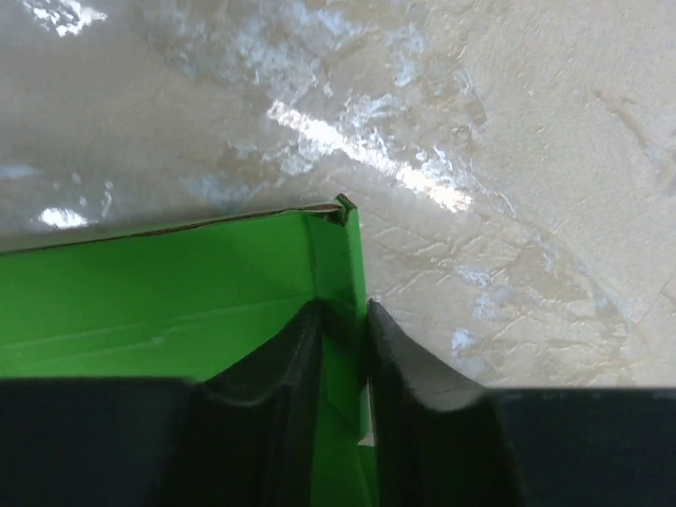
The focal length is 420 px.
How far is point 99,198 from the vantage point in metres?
0.138

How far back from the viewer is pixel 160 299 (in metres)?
0.145

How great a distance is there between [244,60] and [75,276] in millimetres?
92

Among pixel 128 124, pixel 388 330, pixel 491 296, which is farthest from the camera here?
pixel 491 296

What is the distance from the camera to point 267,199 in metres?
0.149

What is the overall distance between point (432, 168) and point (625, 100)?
0.285 ft

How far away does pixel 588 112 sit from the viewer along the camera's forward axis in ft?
0.541

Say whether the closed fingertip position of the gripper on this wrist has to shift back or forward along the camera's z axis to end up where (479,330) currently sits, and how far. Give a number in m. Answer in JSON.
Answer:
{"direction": "forward", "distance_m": 0.025}

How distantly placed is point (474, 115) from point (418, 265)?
0.199 feet

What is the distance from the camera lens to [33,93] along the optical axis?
12.9 cm

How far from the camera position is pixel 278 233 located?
0.483 ft

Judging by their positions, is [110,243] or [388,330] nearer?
[388,330]

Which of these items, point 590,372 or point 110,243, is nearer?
point 110,243

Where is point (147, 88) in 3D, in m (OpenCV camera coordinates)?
(-0.065, -0.056, 0.135)

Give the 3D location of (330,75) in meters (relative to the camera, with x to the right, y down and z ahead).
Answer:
(-0.006, -0.064, 0.145)

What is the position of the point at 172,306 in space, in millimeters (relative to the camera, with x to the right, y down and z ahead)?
(-61, 17, 146)

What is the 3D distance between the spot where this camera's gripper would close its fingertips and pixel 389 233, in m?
0.034

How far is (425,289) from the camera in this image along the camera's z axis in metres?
0.166

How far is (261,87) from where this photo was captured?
0.141 m

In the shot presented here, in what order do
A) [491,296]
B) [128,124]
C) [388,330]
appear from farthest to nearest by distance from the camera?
[491,296], [128,124], [388,330]

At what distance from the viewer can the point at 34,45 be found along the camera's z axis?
0.127 meters

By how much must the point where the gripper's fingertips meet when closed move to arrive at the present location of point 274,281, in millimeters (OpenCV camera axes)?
(-25, -10, 1)

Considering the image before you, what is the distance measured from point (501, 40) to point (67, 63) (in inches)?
5.86

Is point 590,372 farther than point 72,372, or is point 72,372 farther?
point 590,372

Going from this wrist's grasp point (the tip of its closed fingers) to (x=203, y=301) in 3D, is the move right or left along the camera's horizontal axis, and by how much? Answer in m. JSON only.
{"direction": "left", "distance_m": 0.050}

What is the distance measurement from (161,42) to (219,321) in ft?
0.313

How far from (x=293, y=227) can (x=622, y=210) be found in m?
0.141
